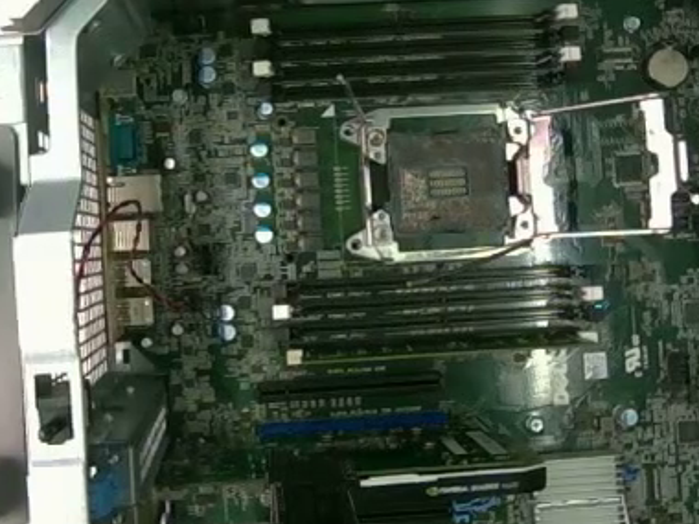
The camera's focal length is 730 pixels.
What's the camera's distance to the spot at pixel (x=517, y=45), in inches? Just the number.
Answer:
14.4
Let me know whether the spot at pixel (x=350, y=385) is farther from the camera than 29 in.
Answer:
No.
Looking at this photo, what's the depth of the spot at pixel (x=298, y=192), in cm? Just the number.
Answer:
35.5
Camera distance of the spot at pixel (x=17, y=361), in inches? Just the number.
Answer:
13.9
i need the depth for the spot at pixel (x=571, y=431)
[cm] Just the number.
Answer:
37.9
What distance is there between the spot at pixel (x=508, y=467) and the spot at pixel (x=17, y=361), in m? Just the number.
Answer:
0.237
